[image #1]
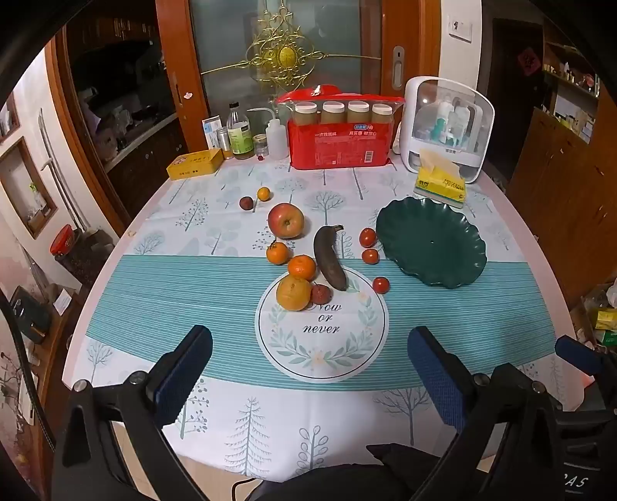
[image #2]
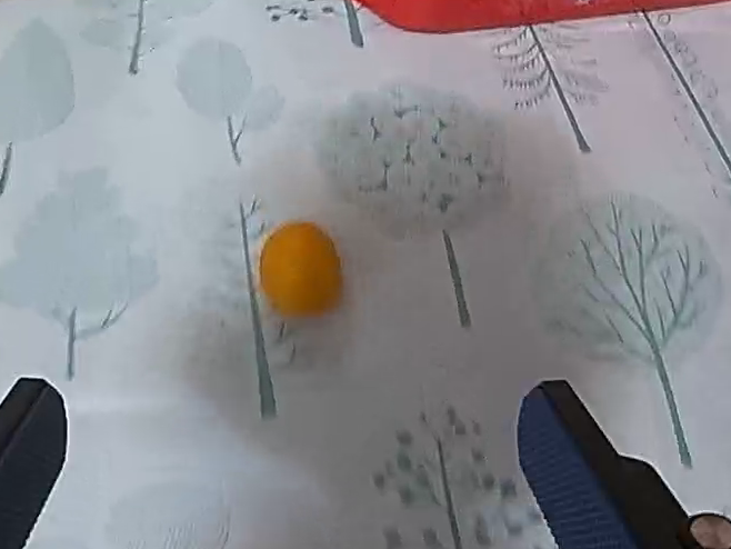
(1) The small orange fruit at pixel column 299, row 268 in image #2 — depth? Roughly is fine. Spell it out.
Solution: Twenty-five centimetres.
